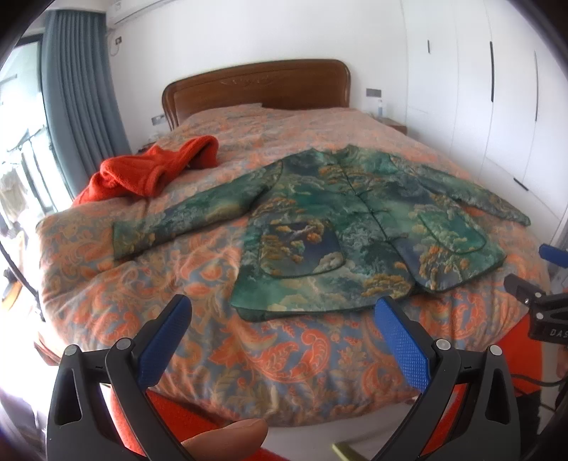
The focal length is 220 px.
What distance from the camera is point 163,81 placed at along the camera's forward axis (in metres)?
1.519

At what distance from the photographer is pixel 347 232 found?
14.62 inches

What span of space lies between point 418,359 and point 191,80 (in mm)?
2237

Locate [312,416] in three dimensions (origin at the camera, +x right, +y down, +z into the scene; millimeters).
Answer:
(39, 233, 201)

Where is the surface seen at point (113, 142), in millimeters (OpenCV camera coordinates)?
(-1775, -964, 1632)

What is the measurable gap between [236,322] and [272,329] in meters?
0.056

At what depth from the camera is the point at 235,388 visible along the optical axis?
21.5 centimetres

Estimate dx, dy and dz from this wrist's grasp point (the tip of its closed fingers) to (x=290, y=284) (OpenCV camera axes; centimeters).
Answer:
(1.2, 3.4, 15.9)

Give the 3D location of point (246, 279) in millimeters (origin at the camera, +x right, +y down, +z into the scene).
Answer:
(-51, 65, 305)

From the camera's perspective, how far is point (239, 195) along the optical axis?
1.640 ft

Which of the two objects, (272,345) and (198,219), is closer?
(272,345)

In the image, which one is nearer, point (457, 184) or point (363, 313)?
point (363, 313)

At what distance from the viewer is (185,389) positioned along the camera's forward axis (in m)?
0.207

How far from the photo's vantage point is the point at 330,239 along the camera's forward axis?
35.8cm

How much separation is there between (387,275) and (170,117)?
2.214m

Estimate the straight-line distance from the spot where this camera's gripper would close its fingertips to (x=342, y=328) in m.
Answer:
0.167

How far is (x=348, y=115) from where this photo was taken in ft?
4.766

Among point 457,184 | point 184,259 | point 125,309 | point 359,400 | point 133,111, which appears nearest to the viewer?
point 359,400

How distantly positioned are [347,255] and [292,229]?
4.41 inches

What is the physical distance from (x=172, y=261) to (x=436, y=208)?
59.2cm

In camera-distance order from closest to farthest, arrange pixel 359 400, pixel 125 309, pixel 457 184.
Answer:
pixel 359 400, pixel 125 309, pixel 457 184

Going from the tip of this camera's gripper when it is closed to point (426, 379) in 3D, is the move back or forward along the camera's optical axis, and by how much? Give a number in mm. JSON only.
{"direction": "back", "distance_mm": 76}

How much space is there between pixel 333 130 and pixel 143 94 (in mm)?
1978

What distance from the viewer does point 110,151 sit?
162.0 centimetres

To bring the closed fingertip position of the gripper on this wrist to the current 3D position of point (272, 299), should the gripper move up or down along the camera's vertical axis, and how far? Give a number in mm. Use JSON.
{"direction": "down", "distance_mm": 51}

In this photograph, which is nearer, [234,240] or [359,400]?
[359,400]

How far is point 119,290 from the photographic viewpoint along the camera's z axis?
295 mm
